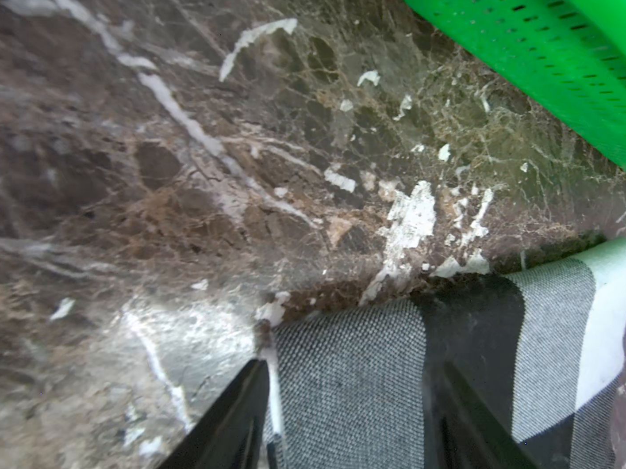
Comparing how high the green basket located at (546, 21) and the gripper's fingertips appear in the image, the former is higher.
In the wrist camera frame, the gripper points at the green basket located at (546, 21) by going up.
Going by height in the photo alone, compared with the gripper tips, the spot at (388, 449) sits lower.
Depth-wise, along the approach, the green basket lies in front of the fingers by 63 millimetres.
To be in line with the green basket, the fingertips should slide 71 millimetres right.
